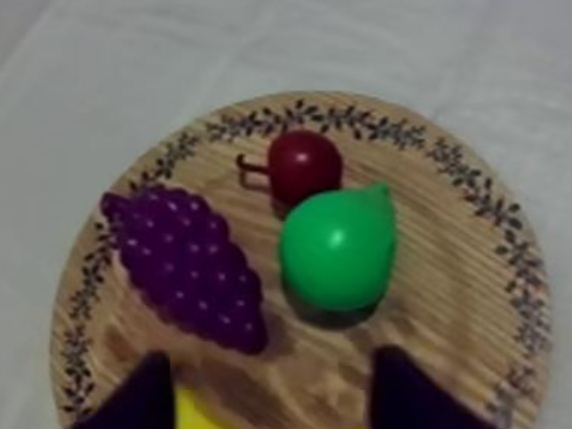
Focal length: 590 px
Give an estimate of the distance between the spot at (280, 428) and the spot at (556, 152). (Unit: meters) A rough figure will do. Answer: 0.26
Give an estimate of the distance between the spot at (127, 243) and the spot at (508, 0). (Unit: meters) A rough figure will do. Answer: 0.37
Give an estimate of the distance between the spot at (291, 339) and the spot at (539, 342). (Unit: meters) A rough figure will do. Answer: 0.15
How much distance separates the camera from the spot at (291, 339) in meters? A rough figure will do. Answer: 0.36
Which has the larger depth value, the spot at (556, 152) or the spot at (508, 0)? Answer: spot at (508, 0)
